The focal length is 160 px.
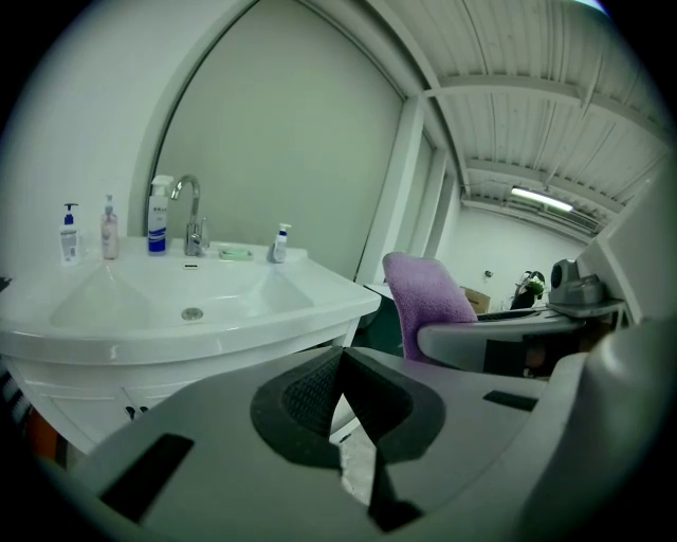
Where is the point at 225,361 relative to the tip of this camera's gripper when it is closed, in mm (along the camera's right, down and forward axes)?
(-222, 119, 126)

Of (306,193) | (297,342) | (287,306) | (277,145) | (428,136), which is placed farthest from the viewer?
(428,136)

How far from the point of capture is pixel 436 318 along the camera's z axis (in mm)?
107

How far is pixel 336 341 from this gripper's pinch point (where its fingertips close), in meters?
0.46

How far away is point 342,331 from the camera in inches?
18.95

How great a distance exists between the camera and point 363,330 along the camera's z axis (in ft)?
4.00

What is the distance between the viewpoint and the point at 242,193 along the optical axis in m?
0.67

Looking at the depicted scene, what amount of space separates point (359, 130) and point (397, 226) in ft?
2.87

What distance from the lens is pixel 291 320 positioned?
0.894 feet

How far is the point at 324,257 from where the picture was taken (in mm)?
1207

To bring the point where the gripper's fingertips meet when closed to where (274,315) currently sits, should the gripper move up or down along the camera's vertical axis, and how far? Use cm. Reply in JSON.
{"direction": "down", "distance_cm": 2.8}

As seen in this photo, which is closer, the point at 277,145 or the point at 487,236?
the point at 277,145

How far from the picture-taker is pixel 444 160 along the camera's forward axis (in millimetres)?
1776

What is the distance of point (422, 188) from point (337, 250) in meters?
1.62

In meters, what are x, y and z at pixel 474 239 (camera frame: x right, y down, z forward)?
(3.238, -0.716, 3.187)

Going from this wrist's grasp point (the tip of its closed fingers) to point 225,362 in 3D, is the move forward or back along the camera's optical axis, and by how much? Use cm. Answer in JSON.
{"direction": "forward", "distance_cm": 12.6}

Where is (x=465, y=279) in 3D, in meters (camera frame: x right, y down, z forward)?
(3.082, 0.266, 3.353)

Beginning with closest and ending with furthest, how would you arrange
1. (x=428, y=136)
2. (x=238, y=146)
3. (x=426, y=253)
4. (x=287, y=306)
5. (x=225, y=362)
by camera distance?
1. (x=225, y=362)
2. (x=287, y=306)
3. (x=238, y=146)
4. (x=428, y=136)
5. (x=426, y=253)

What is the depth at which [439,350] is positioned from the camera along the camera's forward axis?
92mm

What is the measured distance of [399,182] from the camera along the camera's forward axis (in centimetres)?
126.9

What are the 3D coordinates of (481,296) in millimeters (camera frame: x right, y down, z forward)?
(2238, 441, 2038)

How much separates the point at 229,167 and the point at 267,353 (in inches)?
31.14

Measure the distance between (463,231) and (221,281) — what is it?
4.58 meters

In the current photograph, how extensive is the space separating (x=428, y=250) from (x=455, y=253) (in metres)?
1.45

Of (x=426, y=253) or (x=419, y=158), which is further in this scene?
(x=426, y=253)

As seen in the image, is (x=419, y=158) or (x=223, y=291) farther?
(x=419, y=158)

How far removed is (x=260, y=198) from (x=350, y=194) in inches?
26.40
